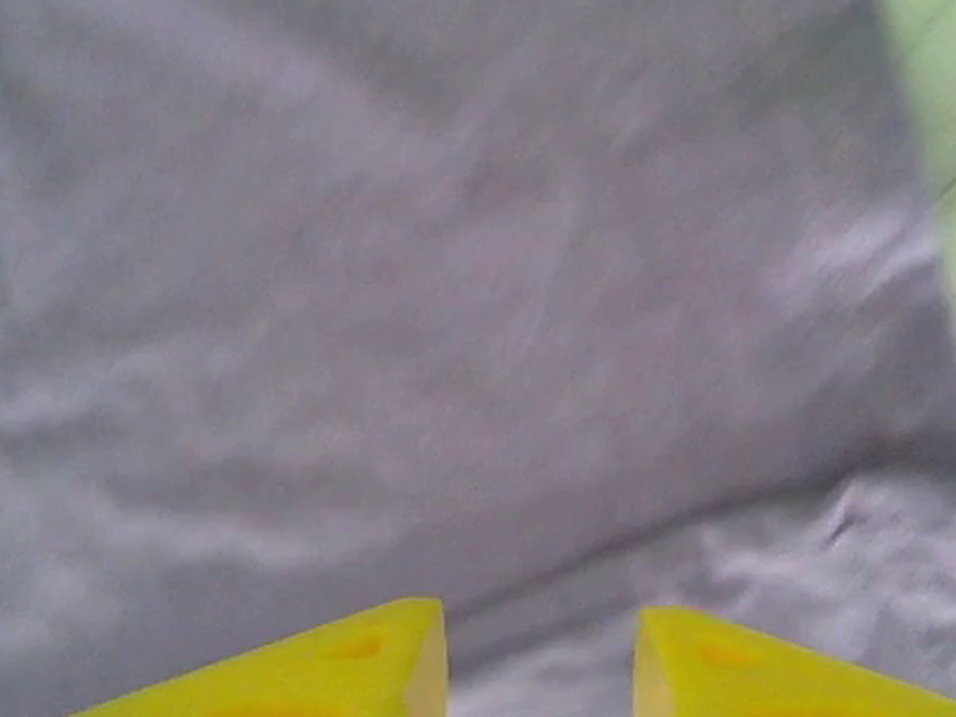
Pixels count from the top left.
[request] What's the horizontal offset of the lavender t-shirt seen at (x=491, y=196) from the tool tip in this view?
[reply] Left 0.010 m
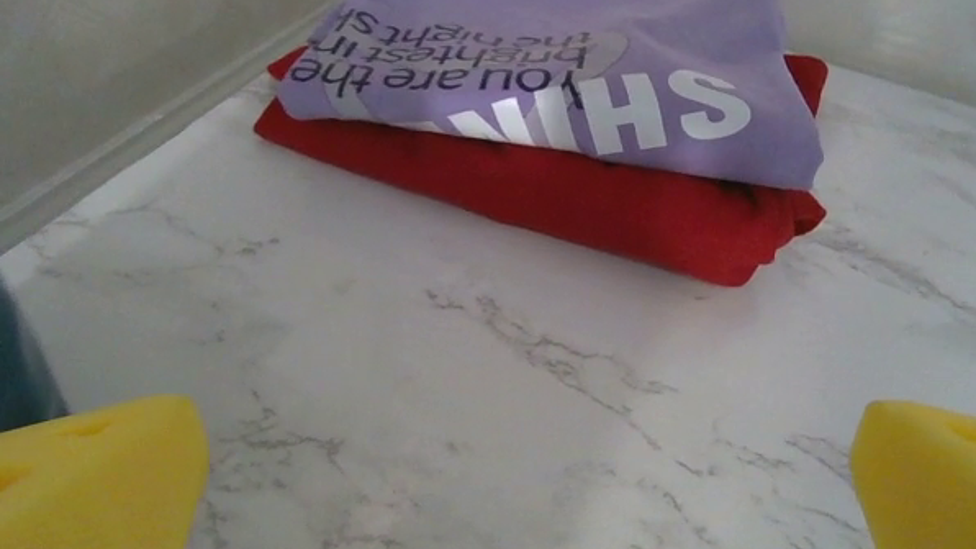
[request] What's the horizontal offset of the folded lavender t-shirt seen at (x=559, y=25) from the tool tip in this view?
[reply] Right 0.012 m
